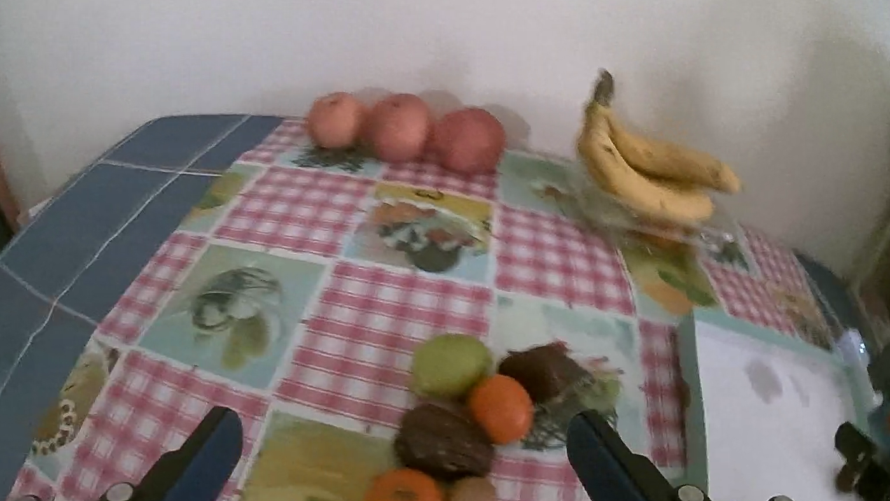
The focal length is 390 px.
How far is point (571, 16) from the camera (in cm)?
32.6
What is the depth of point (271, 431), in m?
0.210
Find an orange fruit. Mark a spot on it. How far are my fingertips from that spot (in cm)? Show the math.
Where the fingertips would meet: pixel (400, 396), depth: about 13.1 cm
Orange fruit: pixel (502, 409), depth: about 19.5 cm
Forward = object depth - fingertip depth = 19.5 - 13.1 = 6.4 cm
Right of the fingertips: about 5.3 cm
Down from the fingertips: about 2.5 cm
Distance = sqrt(forward^2 + right^2 + down^2) = sqrt(6.4^2 + 5.3^2 + 2.5^2) = 8.7 cm
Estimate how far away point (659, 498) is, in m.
0.060
